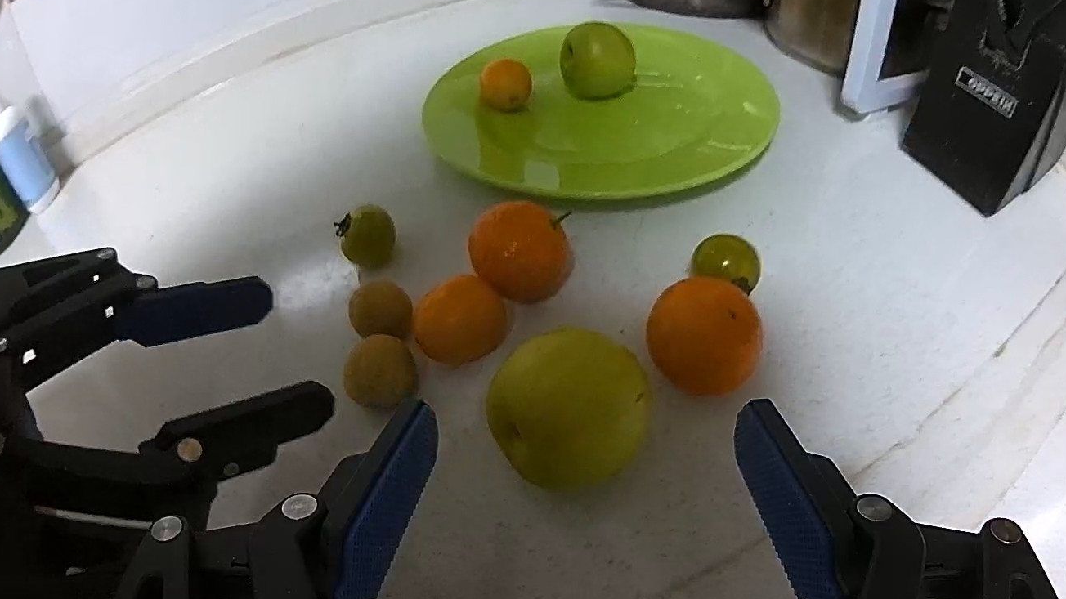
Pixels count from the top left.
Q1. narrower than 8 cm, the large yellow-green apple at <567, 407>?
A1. yes

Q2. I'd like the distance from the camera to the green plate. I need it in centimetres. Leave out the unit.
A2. 30.1

